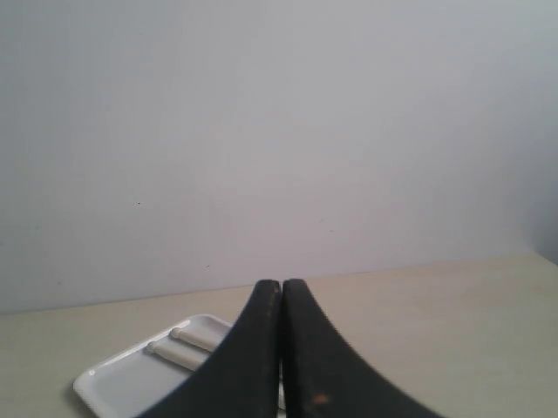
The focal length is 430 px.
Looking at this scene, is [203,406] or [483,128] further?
[483,128]

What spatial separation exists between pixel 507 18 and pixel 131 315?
68.2cm

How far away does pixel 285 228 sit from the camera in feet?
2.198

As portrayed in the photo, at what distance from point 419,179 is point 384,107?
126mm

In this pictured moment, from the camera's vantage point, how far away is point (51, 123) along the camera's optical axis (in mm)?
609

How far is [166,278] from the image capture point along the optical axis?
687mm

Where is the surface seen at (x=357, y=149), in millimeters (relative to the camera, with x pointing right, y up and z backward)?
(117, 64, -637)

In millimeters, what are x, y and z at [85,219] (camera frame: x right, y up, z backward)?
(-291, -40, -653)

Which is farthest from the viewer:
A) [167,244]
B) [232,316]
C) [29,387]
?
[167,244]

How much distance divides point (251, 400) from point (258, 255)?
0.622 meters

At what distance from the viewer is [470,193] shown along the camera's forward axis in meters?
0.665

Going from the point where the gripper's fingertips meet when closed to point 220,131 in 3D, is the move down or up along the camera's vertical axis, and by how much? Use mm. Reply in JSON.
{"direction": "up", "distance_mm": 123}

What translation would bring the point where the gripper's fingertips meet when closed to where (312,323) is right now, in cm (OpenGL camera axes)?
(0.6, 0.6, 3.0)

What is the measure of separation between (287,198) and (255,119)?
0.424 feet

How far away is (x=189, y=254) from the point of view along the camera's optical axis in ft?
2.218

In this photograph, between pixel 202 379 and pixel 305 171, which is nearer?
pixel 202 379

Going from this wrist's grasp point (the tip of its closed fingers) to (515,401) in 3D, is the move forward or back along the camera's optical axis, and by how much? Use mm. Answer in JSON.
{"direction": "forward", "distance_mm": 286}

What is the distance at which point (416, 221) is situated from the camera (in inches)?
26.58

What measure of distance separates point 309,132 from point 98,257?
1.240 feet

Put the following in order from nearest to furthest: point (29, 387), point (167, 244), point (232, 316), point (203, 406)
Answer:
point (203, 406)
point (29, 387)
point (232, 316)
point (167, 244)

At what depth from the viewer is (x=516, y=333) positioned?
19.94 inches

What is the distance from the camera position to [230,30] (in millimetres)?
580

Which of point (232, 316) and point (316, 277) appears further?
point (316, 277)

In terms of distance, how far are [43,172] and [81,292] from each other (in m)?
0.198

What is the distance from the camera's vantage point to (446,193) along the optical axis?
663 millimetres

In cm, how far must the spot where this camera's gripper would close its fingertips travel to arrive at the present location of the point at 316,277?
58.9

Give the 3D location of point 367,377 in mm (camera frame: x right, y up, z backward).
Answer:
(15, -31, -72)
